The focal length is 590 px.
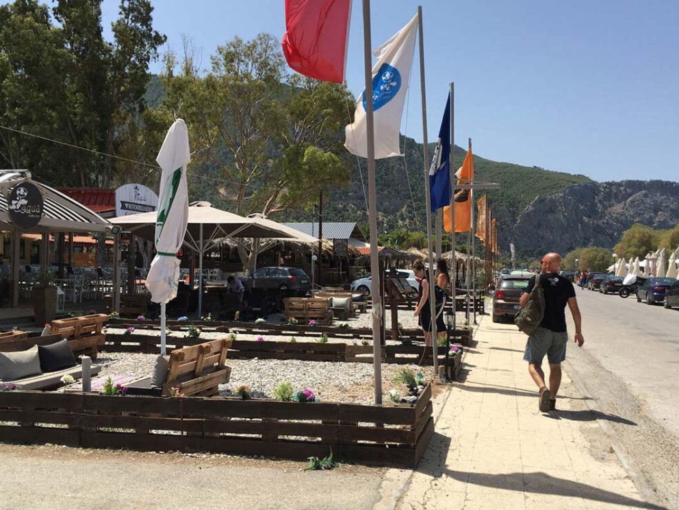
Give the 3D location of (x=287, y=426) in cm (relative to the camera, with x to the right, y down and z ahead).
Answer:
(-45, 146, 507)

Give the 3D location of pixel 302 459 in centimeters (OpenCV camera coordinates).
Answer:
(-32, 174, 504)

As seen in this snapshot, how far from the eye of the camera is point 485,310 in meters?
25.5

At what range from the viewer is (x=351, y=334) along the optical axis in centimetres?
1241

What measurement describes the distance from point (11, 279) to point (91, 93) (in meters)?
22.9

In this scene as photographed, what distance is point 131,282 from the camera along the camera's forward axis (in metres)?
20.1

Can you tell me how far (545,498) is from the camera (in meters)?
4.34

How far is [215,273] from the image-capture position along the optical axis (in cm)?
3734

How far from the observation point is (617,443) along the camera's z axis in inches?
227

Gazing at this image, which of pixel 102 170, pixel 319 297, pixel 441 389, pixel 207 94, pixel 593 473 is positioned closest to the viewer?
pixel 593 473

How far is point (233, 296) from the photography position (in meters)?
16.6

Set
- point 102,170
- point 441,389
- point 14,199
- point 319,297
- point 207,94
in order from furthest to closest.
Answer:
1. point 102,170
2. point 207,94
3. point 319,297
4. point 14,199
5. point 441,389

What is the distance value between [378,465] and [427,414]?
3.01ft

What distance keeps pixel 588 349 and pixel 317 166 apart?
2125 centimetres

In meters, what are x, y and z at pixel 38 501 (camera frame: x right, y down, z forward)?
(-2.11, 1.73, 4.16)

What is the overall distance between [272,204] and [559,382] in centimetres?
2887

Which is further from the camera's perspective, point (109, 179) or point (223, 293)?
point (109, 179)

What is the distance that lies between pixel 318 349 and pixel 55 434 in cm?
518

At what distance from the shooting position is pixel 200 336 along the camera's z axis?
41.5 feet

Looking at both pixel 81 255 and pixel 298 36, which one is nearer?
pixel 298 36

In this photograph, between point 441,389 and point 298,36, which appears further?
point 441,389

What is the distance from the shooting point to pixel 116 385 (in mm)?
5859

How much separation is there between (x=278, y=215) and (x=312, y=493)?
3619 cm
